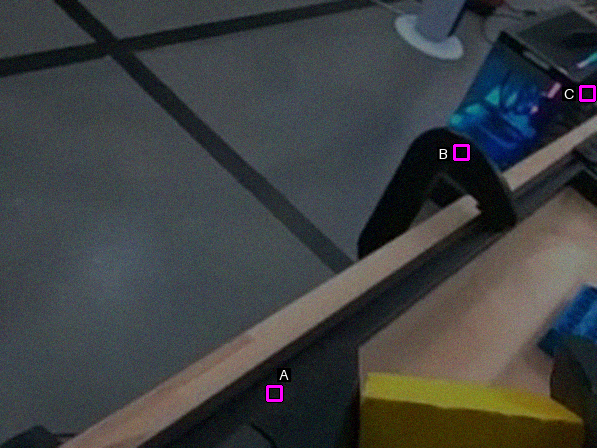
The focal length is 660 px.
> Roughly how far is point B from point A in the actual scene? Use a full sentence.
Point B and point A are 0.2 metres apart.
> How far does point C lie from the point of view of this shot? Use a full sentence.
The camera's distance to point C comes out to 1.6 metres.
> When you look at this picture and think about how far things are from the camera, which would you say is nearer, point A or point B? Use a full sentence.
Measured from the camera, the closer of point A and point B is point A.
